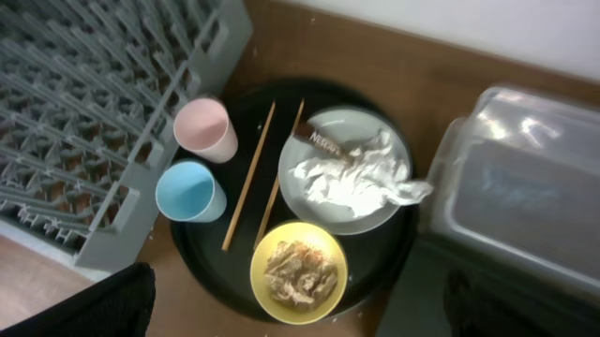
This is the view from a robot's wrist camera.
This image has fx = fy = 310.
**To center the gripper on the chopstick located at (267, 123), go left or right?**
left

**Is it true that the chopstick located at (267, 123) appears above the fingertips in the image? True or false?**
True.

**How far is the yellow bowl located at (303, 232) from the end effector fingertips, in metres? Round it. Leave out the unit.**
0.31

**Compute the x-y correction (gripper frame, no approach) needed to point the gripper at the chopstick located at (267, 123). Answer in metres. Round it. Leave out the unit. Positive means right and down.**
[-0.05, 0.07]

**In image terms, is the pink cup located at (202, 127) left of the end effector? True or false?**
True.

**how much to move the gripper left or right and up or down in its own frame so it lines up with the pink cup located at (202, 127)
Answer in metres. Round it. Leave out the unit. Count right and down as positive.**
[-0.14, 0.06]

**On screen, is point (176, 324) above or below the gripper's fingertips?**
Below.

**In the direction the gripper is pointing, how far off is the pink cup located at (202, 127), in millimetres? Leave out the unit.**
343

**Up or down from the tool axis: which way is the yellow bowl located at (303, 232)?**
down

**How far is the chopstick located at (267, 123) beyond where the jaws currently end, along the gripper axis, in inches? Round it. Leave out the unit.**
16

